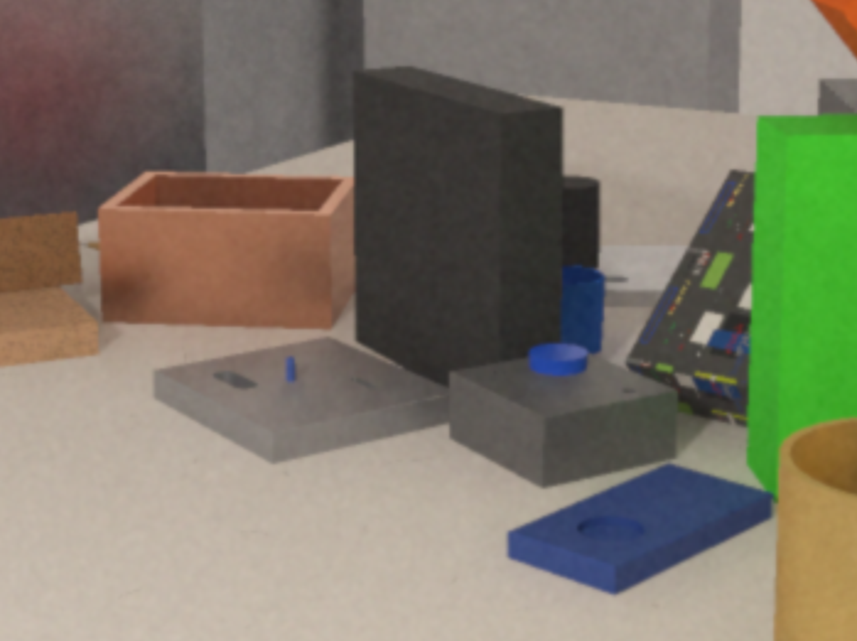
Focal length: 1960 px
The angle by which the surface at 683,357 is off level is 39°.
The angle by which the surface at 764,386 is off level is 90°.
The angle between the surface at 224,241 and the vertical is 0°.
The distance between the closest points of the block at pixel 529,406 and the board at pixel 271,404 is 1.6 centimetres.
